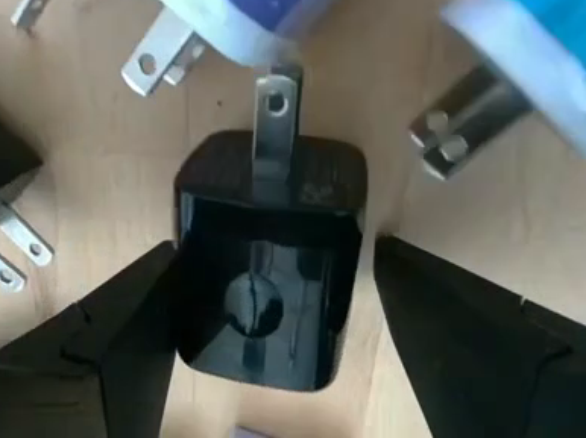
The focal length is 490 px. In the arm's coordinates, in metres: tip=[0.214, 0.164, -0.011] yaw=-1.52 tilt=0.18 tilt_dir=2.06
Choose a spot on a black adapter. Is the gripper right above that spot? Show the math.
Black adapter: pixel (272, 261)
Where the gripper would land: (278, 255)
Error right in the picture ≈ 0.001 m
Error up in the picture ≈ 0.012 m
Picture right, in the arm's axes = (cos(yaw), sin(yaw)) = (cos(-1.52), sin(-1.52)) = (0.051, -0.999)
Picture up, in the arm's axes = (-sin(yaw), cos(yaw)) = (0.999, 0.051)
Move = error right × picture right + error up × picture up = 0.001 × (0.051, -0.999) + 0.012 × (0.999, 0.051) = (0.012, 0.000) m
New position = tip + move = (0.214, 0.164) + (0.012, 0.000) = (0.226, 0.164) m
Distance to move = √(0.012² + 0.000²) = 0.012 m
Lined up (within 0.02 m)? 0.012 < 0.02, so yes
